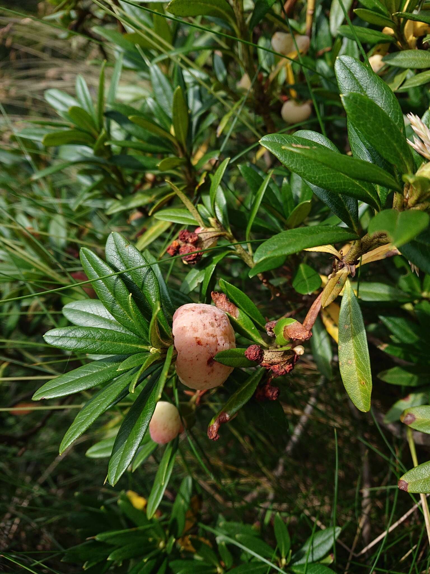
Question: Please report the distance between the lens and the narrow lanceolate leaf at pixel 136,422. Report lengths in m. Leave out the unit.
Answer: 0.139

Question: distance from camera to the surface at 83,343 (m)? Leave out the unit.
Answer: 0.141

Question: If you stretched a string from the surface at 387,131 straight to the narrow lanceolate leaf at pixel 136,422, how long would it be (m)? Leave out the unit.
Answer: 0.080

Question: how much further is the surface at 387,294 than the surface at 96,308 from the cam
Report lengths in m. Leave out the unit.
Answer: 0.027

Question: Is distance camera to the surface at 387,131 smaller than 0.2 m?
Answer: Yes

